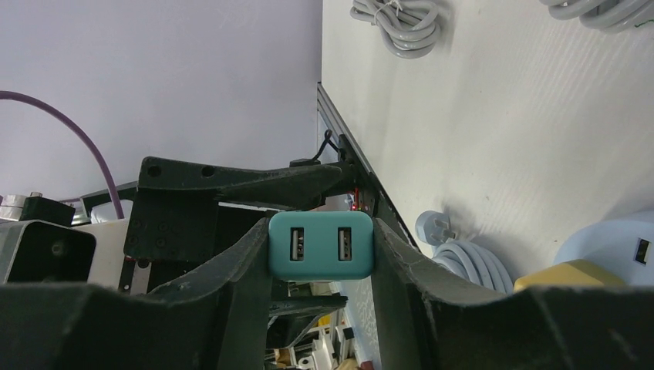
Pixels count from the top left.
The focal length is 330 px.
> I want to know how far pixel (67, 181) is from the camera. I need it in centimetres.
82.1cm
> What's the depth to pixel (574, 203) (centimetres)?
21.3cm
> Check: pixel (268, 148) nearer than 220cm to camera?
Yes
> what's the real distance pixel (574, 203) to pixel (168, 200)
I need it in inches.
10.1in
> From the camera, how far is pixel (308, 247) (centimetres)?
12.3cm
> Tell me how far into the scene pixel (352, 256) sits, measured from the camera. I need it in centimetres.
12.2cm
